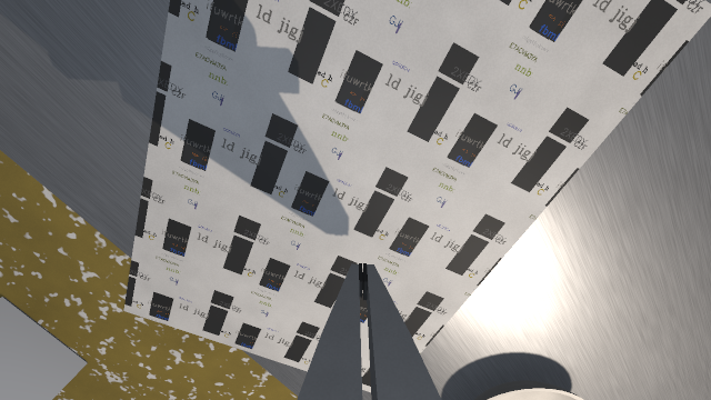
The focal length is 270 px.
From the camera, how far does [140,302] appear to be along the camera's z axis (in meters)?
0.19

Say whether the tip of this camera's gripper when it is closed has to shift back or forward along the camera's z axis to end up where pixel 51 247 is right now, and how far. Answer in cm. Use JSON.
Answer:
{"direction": "forward", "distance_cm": 2.8}

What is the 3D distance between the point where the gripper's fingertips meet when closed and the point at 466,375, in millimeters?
144

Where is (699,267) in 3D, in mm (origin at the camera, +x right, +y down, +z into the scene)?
(208, 41, 166)

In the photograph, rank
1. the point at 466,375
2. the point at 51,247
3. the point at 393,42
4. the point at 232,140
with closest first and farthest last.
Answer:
the point at 393,42
the point at 232,140
the point at 51,247
the point at 466,375

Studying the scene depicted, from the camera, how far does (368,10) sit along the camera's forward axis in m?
0.12

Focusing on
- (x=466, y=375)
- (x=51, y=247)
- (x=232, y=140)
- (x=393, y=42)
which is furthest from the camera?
(x=466, y=375)

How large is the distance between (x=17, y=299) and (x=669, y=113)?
0.41 meters

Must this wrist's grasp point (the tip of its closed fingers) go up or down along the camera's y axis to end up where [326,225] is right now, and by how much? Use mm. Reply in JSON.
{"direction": "up", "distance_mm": 24}

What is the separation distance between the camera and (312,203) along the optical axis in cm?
15.7

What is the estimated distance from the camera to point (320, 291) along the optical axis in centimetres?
18.3

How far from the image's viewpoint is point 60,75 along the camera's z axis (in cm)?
13.3

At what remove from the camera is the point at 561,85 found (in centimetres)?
12.7

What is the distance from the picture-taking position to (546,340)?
0.642ft

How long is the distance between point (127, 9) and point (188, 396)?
28.3cm

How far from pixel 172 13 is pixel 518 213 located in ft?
0.65

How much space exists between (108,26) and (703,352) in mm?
412

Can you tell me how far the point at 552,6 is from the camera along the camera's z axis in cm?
11.5

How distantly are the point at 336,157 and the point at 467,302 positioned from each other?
0.13 m

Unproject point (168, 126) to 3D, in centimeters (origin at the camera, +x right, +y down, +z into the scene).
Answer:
(-9.6, -3.8, 14.1)

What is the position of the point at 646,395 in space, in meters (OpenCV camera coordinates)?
(0.229, 0.154, 0.216)

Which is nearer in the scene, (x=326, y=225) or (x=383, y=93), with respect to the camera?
(x=383, y=93)

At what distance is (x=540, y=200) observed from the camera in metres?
0.15

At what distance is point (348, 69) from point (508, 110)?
3.12 inches

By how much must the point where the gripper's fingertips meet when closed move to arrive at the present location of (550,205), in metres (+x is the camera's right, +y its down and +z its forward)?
(0.105, -0.036, 0.004)

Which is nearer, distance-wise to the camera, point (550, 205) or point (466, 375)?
point (550, 205)

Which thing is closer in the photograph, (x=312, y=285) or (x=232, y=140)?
(x=232, y=140)
